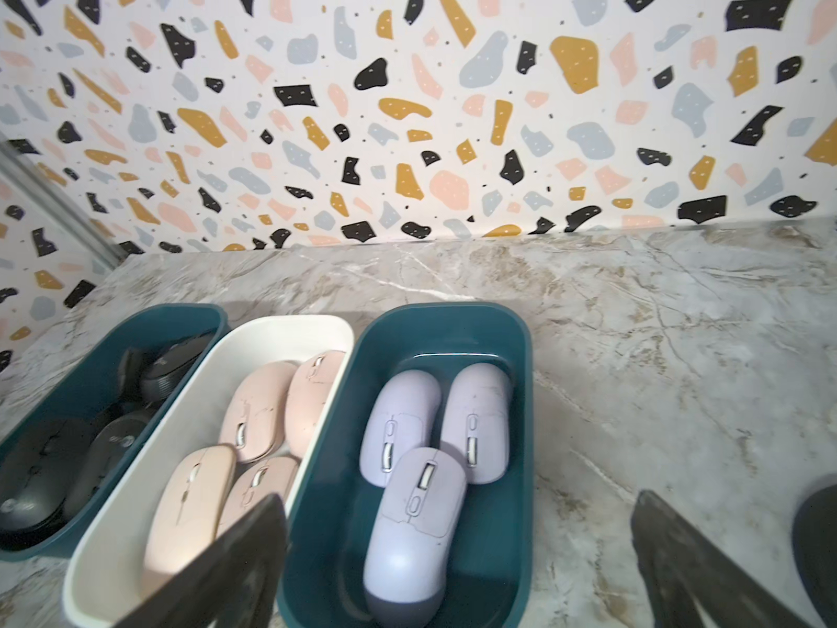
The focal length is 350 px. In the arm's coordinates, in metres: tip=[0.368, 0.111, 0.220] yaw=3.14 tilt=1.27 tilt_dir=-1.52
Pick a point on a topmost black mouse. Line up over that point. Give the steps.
Topmost black mouse: pixel (160, 380)
Where the gripper would land: (508, 607)
Offset right in the picture ≈ -0.334 m
Offset up in the picture ≈ 0.175 m
Picture right, in the arm's axes = (cos(yaw), sin(yaw)) = (cos(3.14), sin(3.14)) = (-1.000, 0.002)
Picture up, in the arm's axes = (-sin(yaw), cos(yaw)) = (-0.002, -1.000)
Move = offset right × picture right + offset up × picture up = -0.334 × (-1.000, 0.002) + 0.175 × (-0.002, -1.000) = (0.334, -0.176) m
Target = tip + move = (0.368, 0.111) + (0.334, -0.176) = (0.702, -0.065) m
Distance to move = √(0.334² + (-0.176)²) = 0.378 m
Lined up before the move (within 0.02 m)? 0.378 ≥ 0.02, so no
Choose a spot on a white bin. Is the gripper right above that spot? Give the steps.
White bin: pixel (108, 561)
Where the gripper would land: (508, 607)
Offset right in the picture ≈ -0.298 m
Offset up in the picture ≈ 0.034 m
Picture right, in the arm's axes = (cos(yaw), sin(yaw)) = (cos(3.14), sin(3.14)) = (-1.000, 0.002)
Picture up, in the arm's axes = (-sin(yaw), cos(yaw)) = (-0.002, -1.000)
Move = offset right × picture right + offset up × picture up = -0.298 × (-1.000, 0.002) + 0.034 × (-0.002, -1.000) = (0.298, -0.035) m
Target = tip + move = (0.368, 0.111) + (0.298, -0.035) = (0.666, 0.076) m
Distance to move = √(0.298² + (-0.035)²) = 0.300 m
Lined up (within 0.02 m)? 0.300 ≥ 0.02, so no
